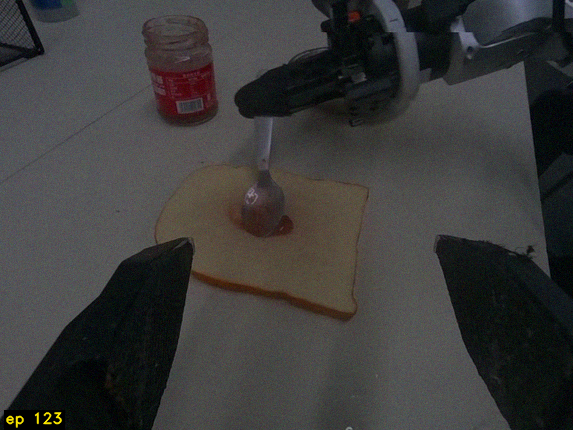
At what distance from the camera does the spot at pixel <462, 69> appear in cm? 21.9 cm
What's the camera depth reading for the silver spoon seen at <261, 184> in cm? 23.2 cm
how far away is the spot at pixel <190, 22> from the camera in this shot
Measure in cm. 28.6 cm
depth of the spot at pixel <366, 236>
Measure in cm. 24.0 cm
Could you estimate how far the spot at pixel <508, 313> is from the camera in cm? 7.1 cm
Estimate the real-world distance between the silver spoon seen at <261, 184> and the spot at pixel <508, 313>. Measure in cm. 17.7 cm
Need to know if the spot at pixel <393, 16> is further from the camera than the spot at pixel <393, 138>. Nope
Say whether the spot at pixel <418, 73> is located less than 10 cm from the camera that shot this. Nope
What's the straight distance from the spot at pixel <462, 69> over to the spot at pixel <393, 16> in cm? 5.5 cm
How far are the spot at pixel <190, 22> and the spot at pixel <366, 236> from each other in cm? 22.3 cm
